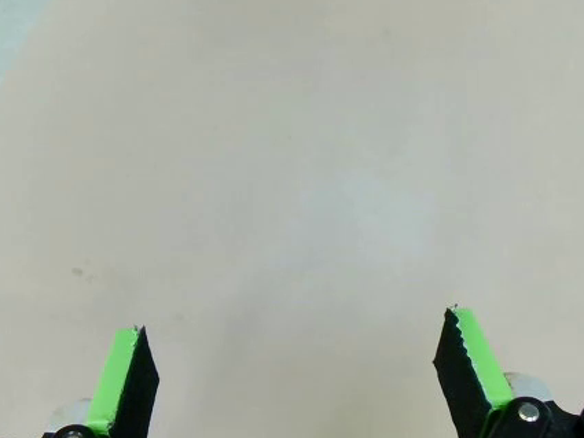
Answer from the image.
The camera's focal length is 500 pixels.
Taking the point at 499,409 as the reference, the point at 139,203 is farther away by 28.4 centimeters.
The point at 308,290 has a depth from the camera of 36.5 centimeters.
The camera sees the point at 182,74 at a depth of 39.5 centimeters.
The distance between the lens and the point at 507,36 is 37.6 centimeters.
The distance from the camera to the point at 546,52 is 37.2 centimeters.
